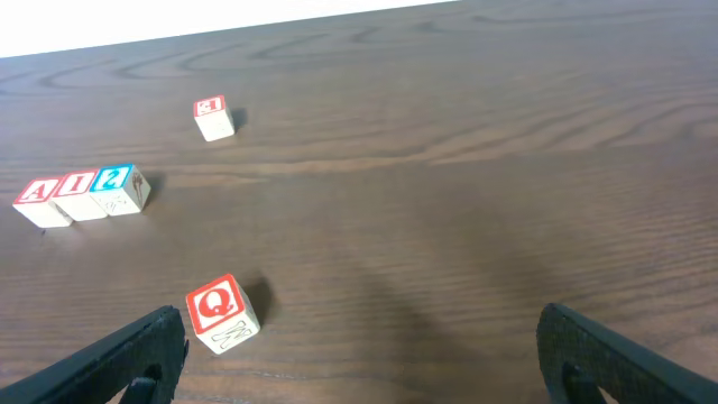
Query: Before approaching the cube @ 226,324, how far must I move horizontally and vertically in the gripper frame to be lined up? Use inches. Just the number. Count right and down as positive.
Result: (-2.9, 3.1)
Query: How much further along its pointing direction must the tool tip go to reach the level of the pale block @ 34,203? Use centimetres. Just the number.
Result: 18.9
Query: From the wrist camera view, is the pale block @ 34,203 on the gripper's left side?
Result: yes
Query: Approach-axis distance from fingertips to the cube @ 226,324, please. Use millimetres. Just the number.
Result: 86
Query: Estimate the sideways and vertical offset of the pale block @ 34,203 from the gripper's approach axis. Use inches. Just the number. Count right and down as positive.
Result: (-10.2, 2.0)
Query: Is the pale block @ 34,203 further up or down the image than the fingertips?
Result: up
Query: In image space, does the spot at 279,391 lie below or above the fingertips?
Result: below
